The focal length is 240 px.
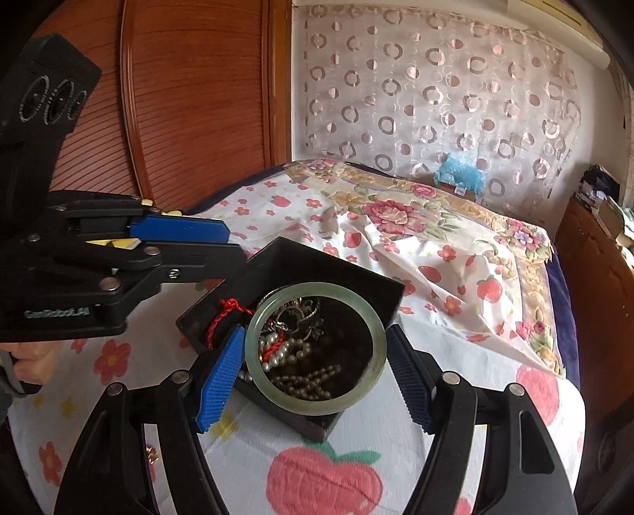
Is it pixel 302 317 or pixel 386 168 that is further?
pixel 386 168

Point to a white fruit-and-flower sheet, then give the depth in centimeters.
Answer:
(455, 269), 67.2 centimeters

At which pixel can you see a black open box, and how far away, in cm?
[340, 277], 20.8 cm

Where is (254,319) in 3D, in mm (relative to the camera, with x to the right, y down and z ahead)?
(-33, 28, 126)

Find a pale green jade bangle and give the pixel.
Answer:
[315,349]

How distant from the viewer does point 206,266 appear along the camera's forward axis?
0.335 feet

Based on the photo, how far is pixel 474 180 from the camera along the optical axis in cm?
142.2

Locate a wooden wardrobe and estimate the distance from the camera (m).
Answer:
(190,99), 0.677 m

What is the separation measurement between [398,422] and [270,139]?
1323 millimetres

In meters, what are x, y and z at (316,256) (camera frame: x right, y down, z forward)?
(0.000, -0.010, 0.215)

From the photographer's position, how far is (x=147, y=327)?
210 millimetres

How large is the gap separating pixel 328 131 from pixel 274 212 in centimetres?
144.3

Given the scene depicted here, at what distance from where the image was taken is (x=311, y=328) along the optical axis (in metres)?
0.204

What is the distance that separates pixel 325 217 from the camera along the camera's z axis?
89.4 centimetres

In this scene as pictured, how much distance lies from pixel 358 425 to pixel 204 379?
0.132m

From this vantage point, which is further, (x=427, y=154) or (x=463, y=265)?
(x=427, y=154)

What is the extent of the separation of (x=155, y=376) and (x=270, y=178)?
0.998m

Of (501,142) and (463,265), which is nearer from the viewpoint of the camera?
(463,265)

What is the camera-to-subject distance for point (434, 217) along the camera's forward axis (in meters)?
0.947

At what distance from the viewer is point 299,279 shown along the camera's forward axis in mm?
236

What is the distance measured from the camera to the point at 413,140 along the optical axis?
5.190ft
